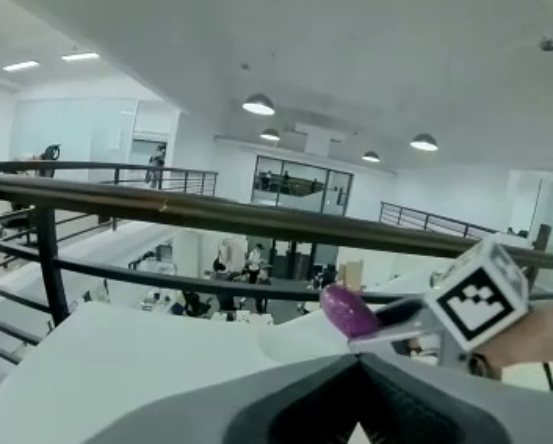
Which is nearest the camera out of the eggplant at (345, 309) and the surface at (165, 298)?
the eggplant at (345, 309)
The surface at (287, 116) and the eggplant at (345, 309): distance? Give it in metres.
6.98 m
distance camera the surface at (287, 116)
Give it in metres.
6.55 m
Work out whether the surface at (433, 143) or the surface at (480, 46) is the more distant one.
the surface at (433, 143)
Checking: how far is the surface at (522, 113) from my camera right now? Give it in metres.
2.54 m
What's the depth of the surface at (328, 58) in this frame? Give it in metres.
3.92 m
